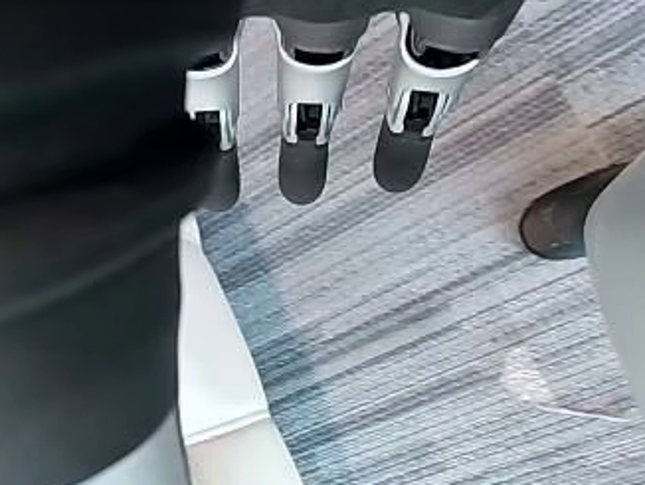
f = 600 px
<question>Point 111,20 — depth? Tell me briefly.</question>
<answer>5.4 centimetres.</answer>
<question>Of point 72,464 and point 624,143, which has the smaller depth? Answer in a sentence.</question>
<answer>Point 72,464 is in front.</answer>
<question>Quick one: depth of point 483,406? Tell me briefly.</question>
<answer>Around 60.3 centimetres.</answer>
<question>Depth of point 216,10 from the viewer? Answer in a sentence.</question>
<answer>Point 216,10 sits about 6.5 centimetres away.</answer>
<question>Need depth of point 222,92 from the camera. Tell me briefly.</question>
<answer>Around 13.7 centimetres.</answer>
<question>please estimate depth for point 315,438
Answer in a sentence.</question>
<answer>Point 315,438 sits about 66.4 centimetres away.</answer>
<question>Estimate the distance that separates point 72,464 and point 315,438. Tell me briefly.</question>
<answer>62.6 centimetres or so.</answer>
